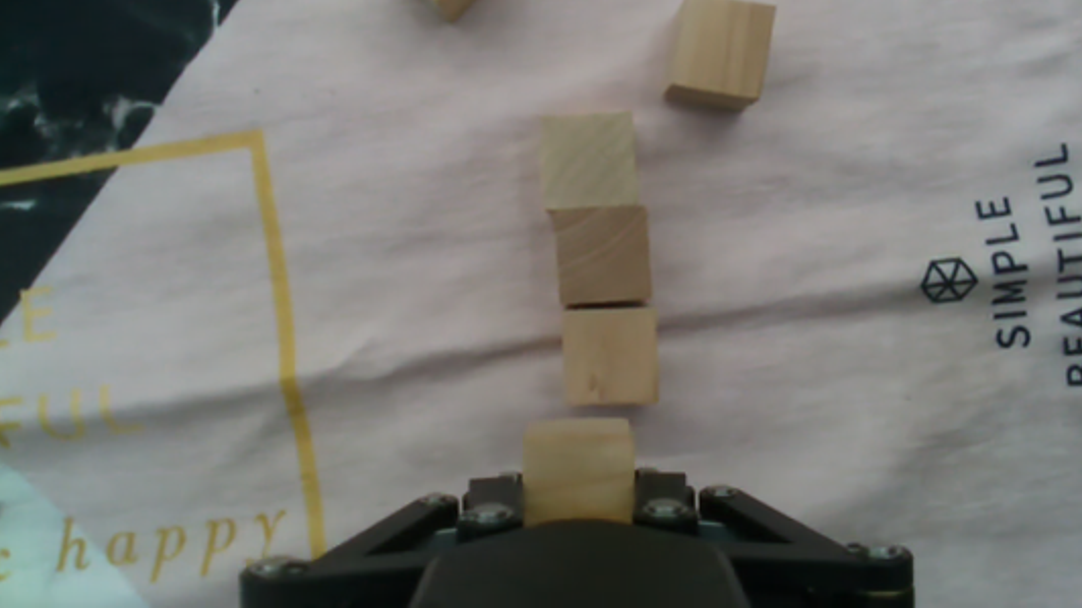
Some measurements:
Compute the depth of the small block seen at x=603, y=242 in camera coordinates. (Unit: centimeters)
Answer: ~29.0 centimeters.
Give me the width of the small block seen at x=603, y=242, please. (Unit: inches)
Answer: ~1.1 inches.
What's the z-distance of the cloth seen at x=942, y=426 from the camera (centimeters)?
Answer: ~31.6 centimeters.
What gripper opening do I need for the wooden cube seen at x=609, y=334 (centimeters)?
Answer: ~3.0 centimeters.
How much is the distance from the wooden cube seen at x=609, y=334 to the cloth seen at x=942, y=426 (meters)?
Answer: ~0.122 meters.
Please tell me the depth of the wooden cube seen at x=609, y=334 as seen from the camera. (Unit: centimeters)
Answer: ~29.1 centimeters.
